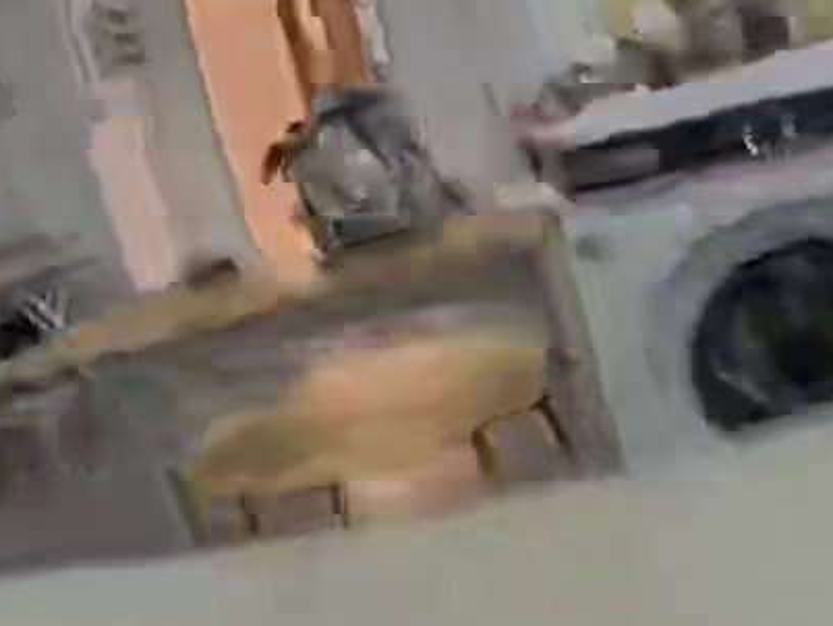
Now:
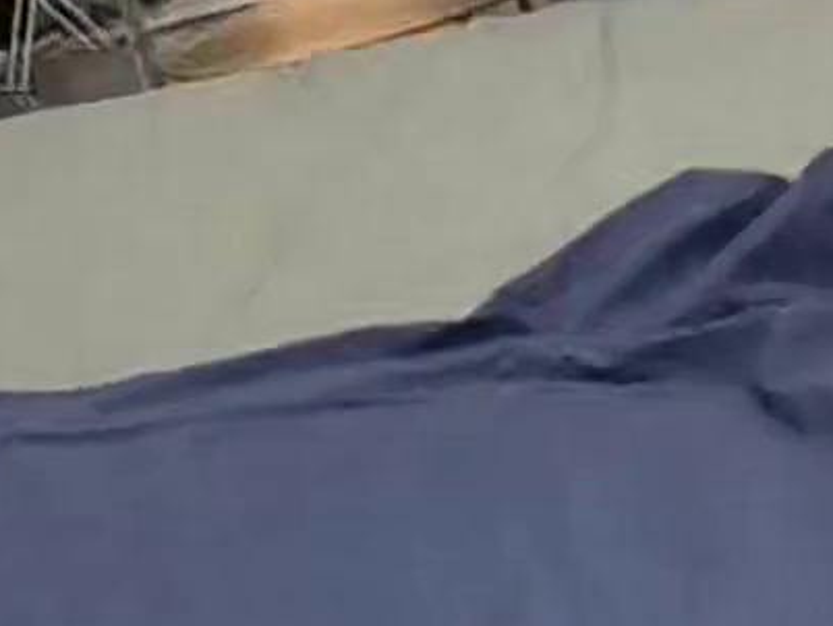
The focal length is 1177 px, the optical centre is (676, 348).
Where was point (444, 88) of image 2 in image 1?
[464, 598]
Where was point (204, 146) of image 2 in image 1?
out of view
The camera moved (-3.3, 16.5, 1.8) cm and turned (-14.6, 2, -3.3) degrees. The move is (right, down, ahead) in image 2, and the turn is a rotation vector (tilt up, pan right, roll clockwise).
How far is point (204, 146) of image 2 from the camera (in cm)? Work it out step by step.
In image 1: out of view, so can't triangulate
Depth ≈ 90.9 cm
